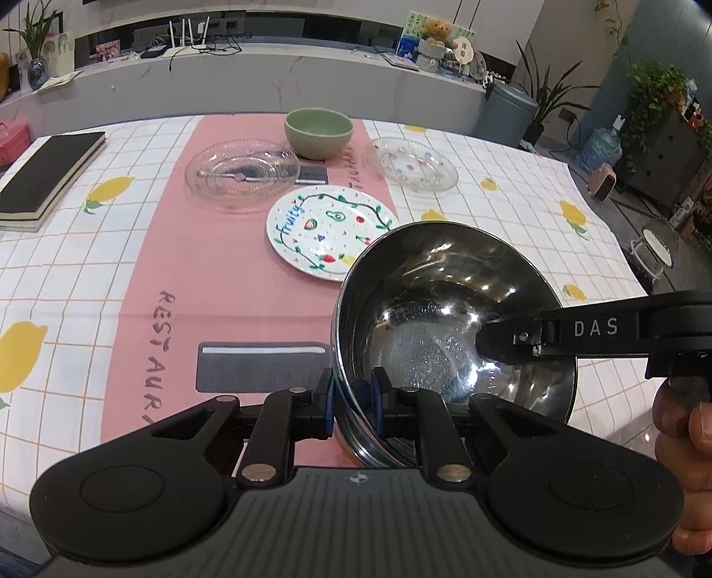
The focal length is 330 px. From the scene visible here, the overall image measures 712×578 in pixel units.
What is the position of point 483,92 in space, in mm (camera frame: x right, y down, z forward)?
(646, -1052, 1382)

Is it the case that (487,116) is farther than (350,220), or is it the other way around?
(487,116)

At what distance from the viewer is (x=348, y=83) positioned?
1302 millimetres

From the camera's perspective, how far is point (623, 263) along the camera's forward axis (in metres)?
0.510

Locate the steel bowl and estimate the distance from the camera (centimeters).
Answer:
(445, 319), 18.9 centimeters

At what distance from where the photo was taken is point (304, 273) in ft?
1.052

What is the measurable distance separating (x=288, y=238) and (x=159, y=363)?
0.586 feet

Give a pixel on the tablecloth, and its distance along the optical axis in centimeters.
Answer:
(134, 275), 27.7 centimeters

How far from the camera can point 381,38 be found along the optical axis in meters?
1.351

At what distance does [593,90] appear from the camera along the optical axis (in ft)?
5.096

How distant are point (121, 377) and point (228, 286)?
0.131 m

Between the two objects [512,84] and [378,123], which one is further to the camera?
[512,84]

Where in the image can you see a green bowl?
(318,133)

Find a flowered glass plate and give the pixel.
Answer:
(414,164)

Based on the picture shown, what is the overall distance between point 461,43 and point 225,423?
191.2 centimetres

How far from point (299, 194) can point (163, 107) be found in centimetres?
138.4

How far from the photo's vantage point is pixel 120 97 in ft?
3.411

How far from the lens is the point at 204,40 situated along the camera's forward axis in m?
1.092

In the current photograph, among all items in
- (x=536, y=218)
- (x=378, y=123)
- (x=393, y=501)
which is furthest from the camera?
(x=378, y=123)

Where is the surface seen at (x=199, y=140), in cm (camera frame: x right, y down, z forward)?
(-24.7, -24.4, 43.4)

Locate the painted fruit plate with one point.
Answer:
(325, 230)

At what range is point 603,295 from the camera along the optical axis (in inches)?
16.59

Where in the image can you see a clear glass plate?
[243,170]
